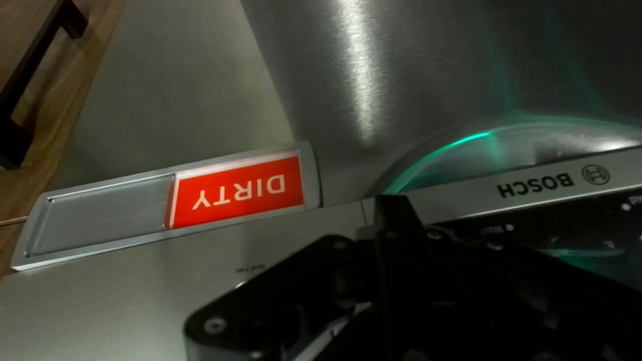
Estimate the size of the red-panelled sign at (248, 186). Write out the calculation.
Actual size ≈ 7.9 cm
Endpoints: (168, 202), (301, 176)
Size in the image = √((301 - 168)² + (202 - 176)²) = 136 px
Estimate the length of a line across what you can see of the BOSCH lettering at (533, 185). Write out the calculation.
Actual size ≈ 3.4 cm
Endpoints: (499, 192), (571, 178)
Size in the image = √((571 - 499)² + (192 - 178)²) = 73 px
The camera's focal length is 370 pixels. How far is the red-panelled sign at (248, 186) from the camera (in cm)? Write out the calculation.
Distance from the camera = focal length × actual size / size in the image = 370 × 7.9 / 136 = 21.5 cm
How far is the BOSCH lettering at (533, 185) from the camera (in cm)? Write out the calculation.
Distance from the camera = focal length × actual size / size in the image = 370 × 3.4 / 73 = 17.2 cm
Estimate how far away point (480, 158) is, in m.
0.210
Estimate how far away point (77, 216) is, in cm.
21.9
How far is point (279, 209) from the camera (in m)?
0.198
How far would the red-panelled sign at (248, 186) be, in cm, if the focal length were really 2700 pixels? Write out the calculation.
Distance from the camera = focal length × actual size / size in the image = 2700 × 7.9 / 136 = 156.8 cm
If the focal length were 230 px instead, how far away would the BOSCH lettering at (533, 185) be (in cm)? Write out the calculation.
Distance from the camera = focal length × actual size / size in the image = 230 × 3.4 / 73 = 10.7 cm
